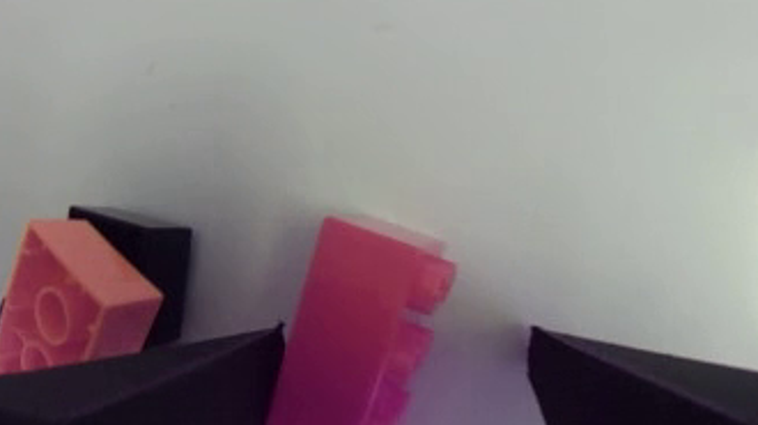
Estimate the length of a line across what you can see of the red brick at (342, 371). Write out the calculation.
Physical span ≈ 2.6 cm
Endpoints: (285, 352), (407, 392)
Span in pixels = √((407 − 285)² + (392 − 352)²) = 128 px
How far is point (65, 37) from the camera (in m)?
0.150
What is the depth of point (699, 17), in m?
0.109
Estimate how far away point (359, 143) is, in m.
0.125
